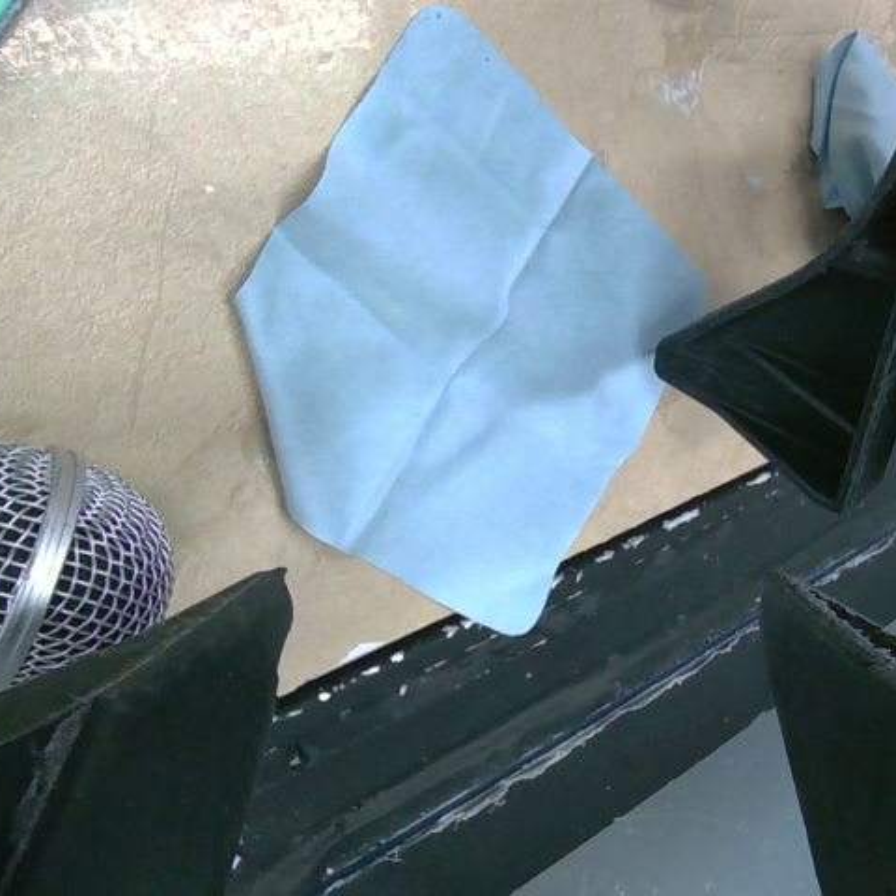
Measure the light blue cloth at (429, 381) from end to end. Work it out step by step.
Actual size ≈ 13.3 cm
Endpoints: (334, 545), (572, 137)
Size in the image = √((572 - 334)² + (545 - 137)²) = 472 px
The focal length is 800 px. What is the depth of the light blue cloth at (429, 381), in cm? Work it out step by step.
Distance from the camera = focal length · actual size / size in the image = 800 · 13.3 / 472 = 22.5 cm
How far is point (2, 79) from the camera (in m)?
0.151
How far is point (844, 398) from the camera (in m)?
0.207
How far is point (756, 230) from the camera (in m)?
0.288
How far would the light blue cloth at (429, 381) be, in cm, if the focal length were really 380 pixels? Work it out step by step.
Distance from the camera = focal length · actual size / size in the image = 380 · 13.3 / 472 = 10.7 cm
